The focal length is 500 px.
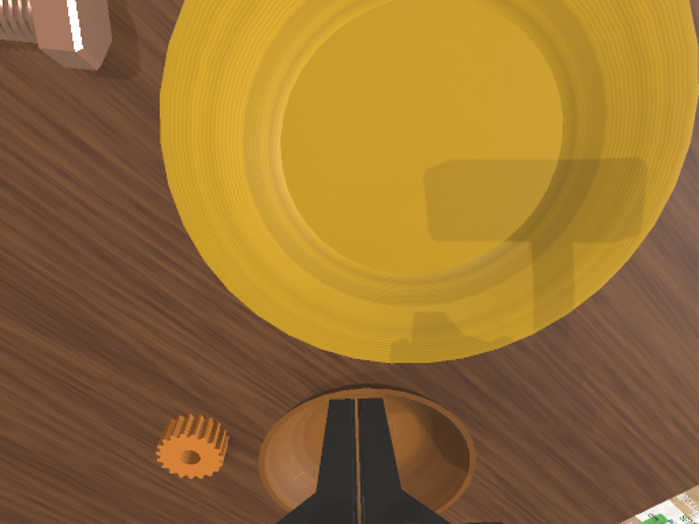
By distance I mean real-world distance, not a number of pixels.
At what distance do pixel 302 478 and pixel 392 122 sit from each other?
0.629ft

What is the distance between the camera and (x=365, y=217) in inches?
7.80

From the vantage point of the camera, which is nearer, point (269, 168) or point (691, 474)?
point (269, 168)

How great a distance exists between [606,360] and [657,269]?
0.052 m

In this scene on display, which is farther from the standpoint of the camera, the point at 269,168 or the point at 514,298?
the point at 514,298

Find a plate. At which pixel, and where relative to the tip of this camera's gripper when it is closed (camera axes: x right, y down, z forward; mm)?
(423, 158), offset (26, -76, 71)

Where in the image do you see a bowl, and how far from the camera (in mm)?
(415, 435), 261 mm

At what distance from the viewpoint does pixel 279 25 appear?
158mm

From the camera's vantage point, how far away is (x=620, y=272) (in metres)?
0.217

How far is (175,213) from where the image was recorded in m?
0.201

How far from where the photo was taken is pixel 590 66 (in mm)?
166

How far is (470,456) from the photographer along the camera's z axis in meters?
0.240

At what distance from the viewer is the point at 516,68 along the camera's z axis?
0.171 meters

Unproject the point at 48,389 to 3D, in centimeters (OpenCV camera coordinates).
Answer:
(-15.0, 6.4, 24.8)

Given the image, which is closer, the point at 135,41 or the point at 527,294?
the point at 135,41

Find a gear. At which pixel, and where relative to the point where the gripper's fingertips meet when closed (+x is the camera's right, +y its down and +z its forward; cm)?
[193,438], offset (-8.0, 5.1, 13.2)

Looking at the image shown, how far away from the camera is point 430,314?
214 mm

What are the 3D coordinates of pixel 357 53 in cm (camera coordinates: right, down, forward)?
(0.3, -7.0, 16.8)

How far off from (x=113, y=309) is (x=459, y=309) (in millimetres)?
154

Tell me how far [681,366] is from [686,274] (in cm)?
5.5
